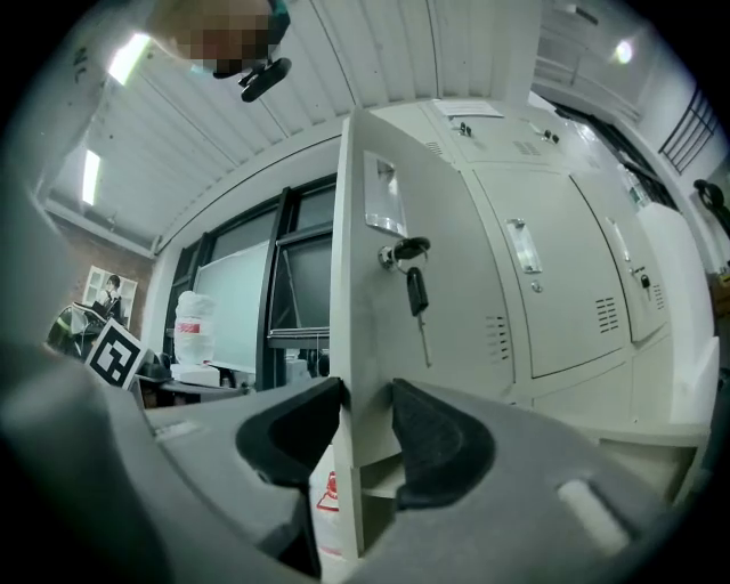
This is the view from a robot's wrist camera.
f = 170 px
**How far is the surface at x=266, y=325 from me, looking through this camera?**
Approximately 1.202 m.

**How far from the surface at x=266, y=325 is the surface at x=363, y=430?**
Approximately 1.340 m.

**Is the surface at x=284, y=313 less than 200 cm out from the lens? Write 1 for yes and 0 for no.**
1

